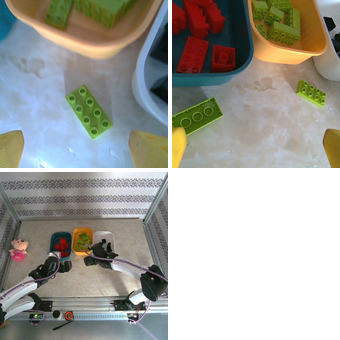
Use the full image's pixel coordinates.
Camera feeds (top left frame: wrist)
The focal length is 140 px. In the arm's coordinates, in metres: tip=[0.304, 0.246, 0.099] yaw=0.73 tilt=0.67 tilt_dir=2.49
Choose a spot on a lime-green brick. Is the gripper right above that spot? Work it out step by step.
Lime-green brick: pixel (88, 111)
Spot straight below the gripper: (85, 127)
Error right in the image: about 0.005 m
Error up in the image: about 0.019 m
Image right, in the arm's axes = (cos(yaw), sin(yaw)) = (cos(0.73), sin(0.73)) = (0.745, 0.667)
Image up, in the arm's axes = (-sin(yaw), cos(yaw)) = (-0.667, 0.745)
Move = error right * image right + error up * image up = 0.005 * (0.745, 0.667) + 0.019 * (-0.667, 0.745) = (-0.009, 0.017) m
Goal = tip + move = (0.304, 0.246) + (-0.009, 0.017) = (0.295, 0.263) m
Distance to move = sqrt((-0.009)^2 + 0.017^2) = 0.019 m
Lined up (within 0.02 m)? 0.019 < 0.02, so yes
